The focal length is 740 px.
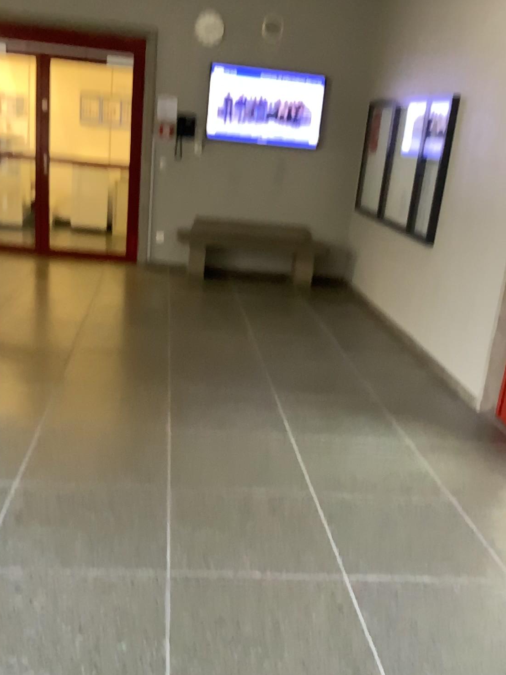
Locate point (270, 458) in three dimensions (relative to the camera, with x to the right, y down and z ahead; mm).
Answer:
(89, 608, 3669)

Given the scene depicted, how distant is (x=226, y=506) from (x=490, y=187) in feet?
9.52

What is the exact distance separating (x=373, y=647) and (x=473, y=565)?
2.37 feet

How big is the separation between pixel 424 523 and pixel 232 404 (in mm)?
1478

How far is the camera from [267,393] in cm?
453

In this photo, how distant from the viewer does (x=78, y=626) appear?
2344 mm

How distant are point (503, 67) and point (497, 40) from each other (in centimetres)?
24

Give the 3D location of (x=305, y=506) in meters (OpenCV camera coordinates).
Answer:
(0.23, 0.75, 3.24)

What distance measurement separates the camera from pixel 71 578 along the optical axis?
102 inches

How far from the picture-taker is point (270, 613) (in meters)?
2.50

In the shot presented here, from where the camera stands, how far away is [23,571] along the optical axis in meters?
2.59

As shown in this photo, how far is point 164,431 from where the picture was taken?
385 cm

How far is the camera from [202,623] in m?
2.42

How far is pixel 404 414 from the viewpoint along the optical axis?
14.5 ft

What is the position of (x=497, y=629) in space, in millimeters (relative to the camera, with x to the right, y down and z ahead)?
(851, 1019, 2531)

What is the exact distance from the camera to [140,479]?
3.33 metres
